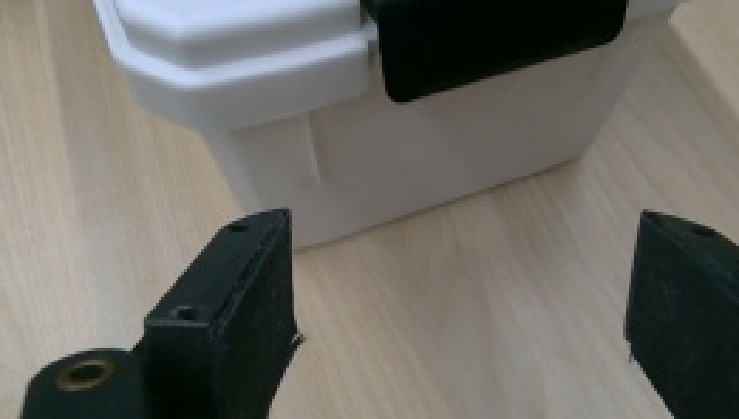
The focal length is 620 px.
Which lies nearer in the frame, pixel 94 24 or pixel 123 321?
pixel 123 321

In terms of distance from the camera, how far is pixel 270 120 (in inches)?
6.53

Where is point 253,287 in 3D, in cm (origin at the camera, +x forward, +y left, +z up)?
(8.1, 1.5, -1.0)

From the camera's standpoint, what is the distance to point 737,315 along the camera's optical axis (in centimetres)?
7.2

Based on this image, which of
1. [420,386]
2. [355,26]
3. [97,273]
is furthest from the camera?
[97,273]

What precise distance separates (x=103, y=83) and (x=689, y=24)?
304 millimetres

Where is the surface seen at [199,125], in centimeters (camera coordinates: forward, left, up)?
(15.1, 4.1, 2.0)

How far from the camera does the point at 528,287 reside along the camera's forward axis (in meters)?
0.257

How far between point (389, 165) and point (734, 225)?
16.8cm

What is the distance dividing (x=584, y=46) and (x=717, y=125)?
17.7 centimetres

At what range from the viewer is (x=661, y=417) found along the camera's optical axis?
23.3 centimetres

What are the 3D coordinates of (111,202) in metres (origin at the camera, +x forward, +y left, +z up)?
(0.276, 0.113, 0.003)

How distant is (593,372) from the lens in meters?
0.241

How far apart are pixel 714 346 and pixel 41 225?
27.0 centimetres

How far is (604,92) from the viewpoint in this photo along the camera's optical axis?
0.226 m

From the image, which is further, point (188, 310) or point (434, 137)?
point (434, 137)

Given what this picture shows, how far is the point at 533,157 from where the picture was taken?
259 mm

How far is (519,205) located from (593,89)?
6.9 cm

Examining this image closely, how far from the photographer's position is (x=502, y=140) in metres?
0.231

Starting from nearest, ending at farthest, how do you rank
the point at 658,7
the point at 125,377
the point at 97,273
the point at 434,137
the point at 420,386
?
the point at 125,377 < the point at 658,7 < the point at 434,137 < the point at 420,386 < the point at 97,273

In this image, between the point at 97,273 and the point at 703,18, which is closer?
the point at 97,273

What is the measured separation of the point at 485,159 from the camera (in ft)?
0.796

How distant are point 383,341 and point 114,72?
0.187 m
